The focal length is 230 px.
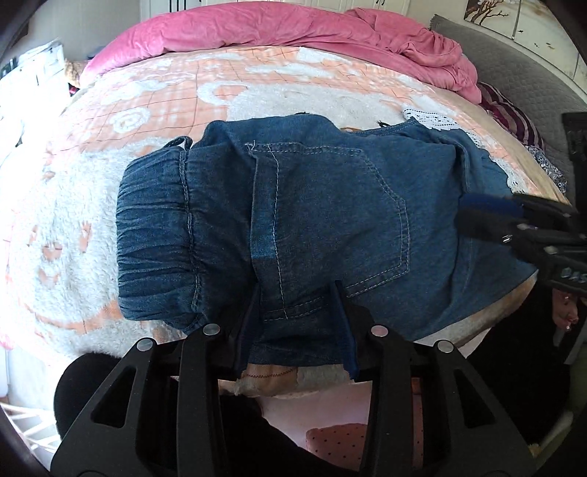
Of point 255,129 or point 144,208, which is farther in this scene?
point 255,129

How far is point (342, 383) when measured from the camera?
0.123 m

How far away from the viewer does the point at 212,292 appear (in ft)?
0.315

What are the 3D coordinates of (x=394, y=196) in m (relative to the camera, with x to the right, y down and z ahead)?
(0.069, -0.026, 0.143)

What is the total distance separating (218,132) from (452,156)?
0.662 feet

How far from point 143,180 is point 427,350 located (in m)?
0.148

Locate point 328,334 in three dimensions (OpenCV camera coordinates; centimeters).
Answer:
(1.9, 5.2, 10.9)

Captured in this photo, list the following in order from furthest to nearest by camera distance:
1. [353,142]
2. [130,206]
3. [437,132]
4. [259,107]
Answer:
1. [259,107]
2. [437,132]
3. [353,142]
4. [130,206]

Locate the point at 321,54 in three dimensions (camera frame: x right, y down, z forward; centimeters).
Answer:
(7.2, -44.6, 42.8)

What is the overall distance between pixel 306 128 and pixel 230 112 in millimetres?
145

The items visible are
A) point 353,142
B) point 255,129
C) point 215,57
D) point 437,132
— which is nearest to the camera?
point 255,129

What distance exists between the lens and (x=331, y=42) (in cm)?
59.2

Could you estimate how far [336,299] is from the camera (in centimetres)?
9.8

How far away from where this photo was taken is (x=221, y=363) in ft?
0.204

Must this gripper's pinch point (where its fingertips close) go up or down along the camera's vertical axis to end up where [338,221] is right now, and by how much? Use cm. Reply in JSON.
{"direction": "up", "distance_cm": 4.2}

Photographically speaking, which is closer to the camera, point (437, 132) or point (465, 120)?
point (437, 132)

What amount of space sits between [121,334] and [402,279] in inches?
7.00

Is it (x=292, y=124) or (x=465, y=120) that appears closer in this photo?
(x=292, y=124)

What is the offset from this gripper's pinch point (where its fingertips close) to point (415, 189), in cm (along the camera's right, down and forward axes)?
(9.1, -6.8, 1.8)

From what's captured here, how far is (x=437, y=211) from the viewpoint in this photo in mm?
143

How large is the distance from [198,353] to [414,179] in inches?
6.80

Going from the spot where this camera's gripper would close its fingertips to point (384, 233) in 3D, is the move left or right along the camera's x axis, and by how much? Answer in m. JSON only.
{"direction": "right", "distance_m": 0.056}

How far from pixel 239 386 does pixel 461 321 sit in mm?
177

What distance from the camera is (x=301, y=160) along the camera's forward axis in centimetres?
12.7

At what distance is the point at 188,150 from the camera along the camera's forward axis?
0.333 feet

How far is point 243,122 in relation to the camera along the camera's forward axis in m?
0.124

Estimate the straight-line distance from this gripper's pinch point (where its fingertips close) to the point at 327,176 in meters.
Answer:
0.072
